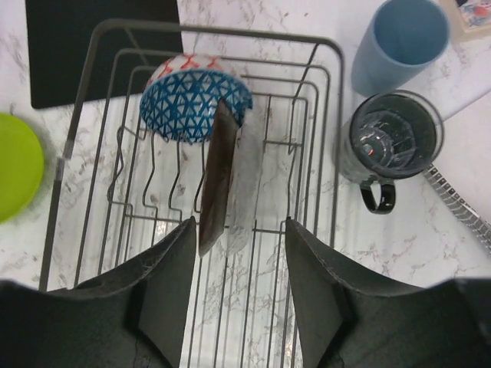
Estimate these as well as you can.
Q: To bring the dish rack at 120,207 to the middle of the view, should the image content be dragged left or right?
A: right
Q: From the camera's view, which side of the gripper is the light blue cup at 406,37 on, left or right?
A: right
Q: Which of right or left would make the claim 'the light blue cup isn't on the gripper's ___' the truth, judging by the camera view?
A: left
